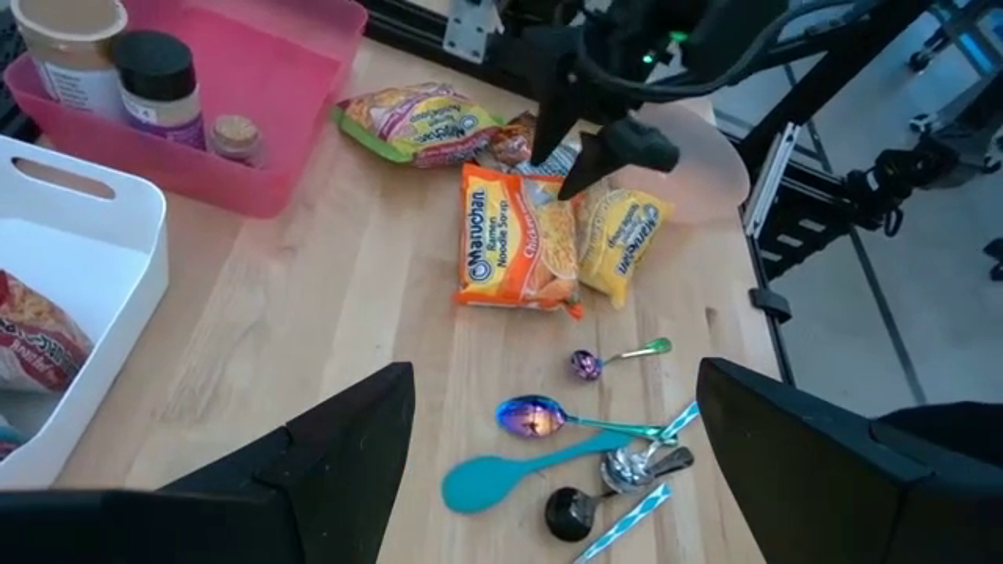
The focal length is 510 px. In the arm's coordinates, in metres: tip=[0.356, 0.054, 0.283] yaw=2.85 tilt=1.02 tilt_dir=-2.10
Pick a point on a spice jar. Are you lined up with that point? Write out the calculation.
Spice jar: at (151, 55)
Going straight down, the gripper lands at: (363, 561)
Gap right in the picture ≈ -0.200 m
Gap up in the picture ≈ 0.266 m
Picture right, in the arm's axes = (cos(yaw), sin(yaw)) = (cos(2.85), sin(2.85)) = (-0.958, 0.287)
Picture up, in the arm's axes = (-sin(yaw), cos(yaw)) = (-0.287, -0.958)
Move = gap right * picture right + gap up * picture up = -0.200 * (-0.958, 0.287) + 0.266 * (-0.287, -0.958) = (0.115, -0.312) m
Goal = tip + move = (0.356, 0.054) + (0.115, -0.312) = (0.471, -0.258) m
Length of the move = sqrt(0.115^2 + (-0.312)^2) = 0.333 m
Lined up (within 0.02 m)? 0.333 >= 0.02, so no
